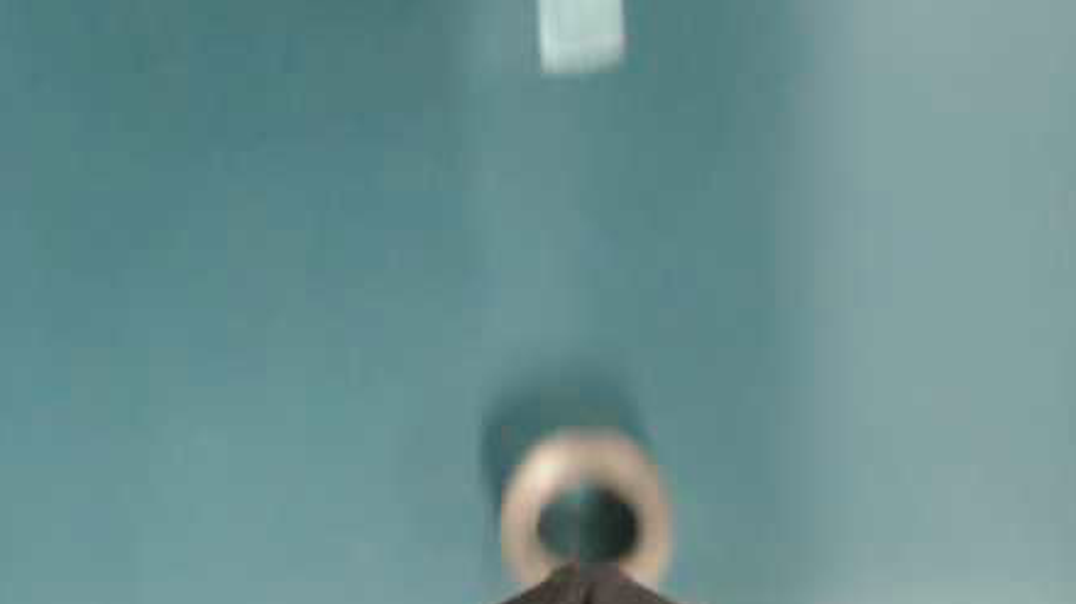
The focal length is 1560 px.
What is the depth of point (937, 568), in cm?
22.3
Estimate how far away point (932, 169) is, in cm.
21.4
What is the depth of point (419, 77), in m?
0.21
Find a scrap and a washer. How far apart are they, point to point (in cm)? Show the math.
Scrap: at (580, 8), depth ≈ 21.0 cm
Washer: at (585, 453), depth ≈ 21.0 cm
Difference in the image plane ≈ 6.0 cm
Depth difference = 21.0 - 21.0 = 0.0 cm
Distance = √(difference in the image plane² + depth difference²) = √(6.0² + 0.0²) = 6.0 cm
